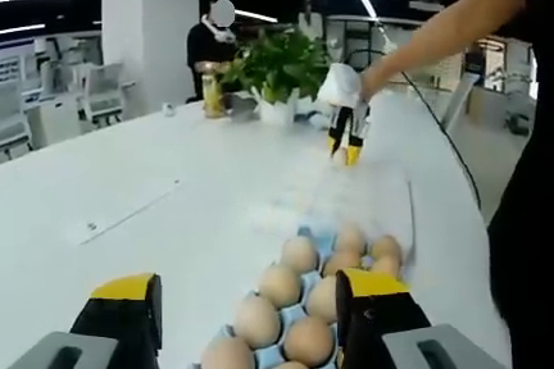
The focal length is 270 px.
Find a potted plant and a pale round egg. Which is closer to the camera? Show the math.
Potted plant: pixel (284, 65), depth ≈ 75.9 cm
Pale round egg: pixel (255, 323), depth ≈ 18.3 cm
Compare the depths: 18.3 < 75.9
Closer: pale round egg
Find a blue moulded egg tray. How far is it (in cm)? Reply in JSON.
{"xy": [269, 358], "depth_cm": 16.0}
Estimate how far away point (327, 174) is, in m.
0.482
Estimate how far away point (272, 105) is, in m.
0.896
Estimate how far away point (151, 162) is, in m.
0.628
